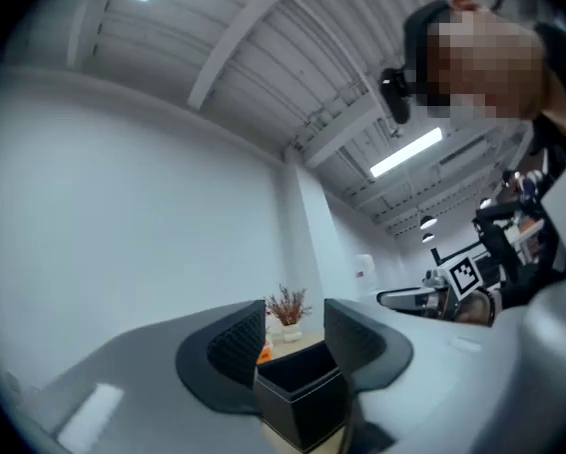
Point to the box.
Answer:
[300, 407]

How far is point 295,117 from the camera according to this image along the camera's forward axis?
1.683 meters

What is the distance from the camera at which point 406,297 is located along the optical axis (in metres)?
0.187

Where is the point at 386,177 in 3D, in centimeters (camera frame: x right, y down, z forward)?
(219.4, -107.6, 271.1)

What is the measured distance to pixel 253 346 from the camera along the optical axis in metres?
0.080

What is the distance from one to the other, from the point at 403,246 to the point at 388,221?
1.119 meters

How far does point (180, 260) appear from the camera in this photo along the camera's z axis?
2.767 ft

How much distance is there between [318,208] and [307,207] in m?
0.204

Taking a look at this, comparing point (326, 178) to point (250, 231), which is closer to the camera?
point (250, 231)

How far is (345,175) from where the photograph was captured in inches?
104.97

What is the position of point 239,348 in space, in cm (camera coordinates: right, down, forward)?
(-2.5, 6.6, 6.8)

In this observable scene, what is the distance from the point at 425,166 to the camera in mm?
2089

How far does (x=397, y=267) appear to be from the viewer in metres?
3.769

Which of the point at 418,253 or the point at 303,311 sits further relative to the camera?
the point at 418,253

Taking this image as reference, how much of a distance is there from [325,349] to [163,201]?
1183mm

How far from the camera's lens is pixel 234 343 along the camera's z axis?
6.5cm

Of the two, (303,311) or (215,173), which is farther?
(215,173)

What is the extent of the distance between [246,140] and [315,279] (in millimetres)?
1623
